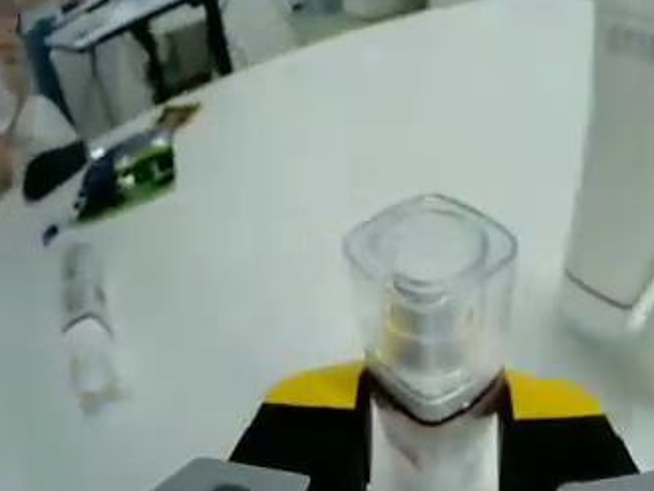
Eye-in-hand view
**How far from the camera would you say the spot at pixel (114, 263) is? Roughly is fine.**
0.29 m

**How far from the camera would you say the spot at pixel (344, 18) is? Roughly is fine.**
3.31 m

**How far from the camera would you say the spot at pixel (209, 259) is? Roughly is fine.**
0.28 m

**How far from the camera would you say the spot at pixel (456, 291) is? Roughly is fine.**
0.07 m

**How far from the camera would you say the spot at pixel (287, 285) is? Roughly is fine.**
0.25 m

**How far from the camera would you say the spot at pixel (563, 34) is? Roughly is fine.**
0.50 m

